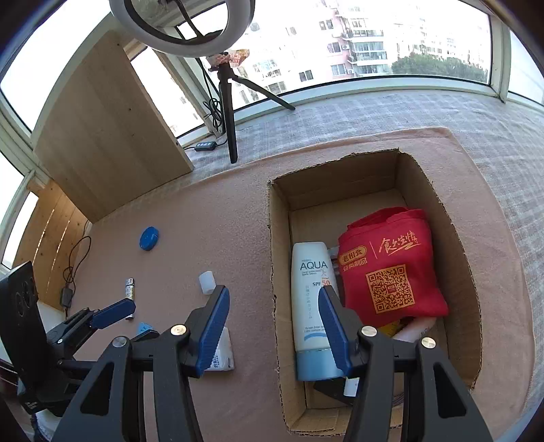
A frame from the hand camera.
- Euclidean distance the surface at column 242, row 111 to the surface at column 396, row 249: 47.5 centimeters
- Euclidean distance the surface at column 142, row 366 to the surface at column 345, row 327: 8.5 centimeters
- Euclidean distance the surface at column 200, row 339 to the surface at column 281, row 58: 53.1 centimeters
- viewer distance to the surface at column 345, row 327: 7.7 centimeters
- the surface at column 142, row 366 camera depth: 6.0 centimeters
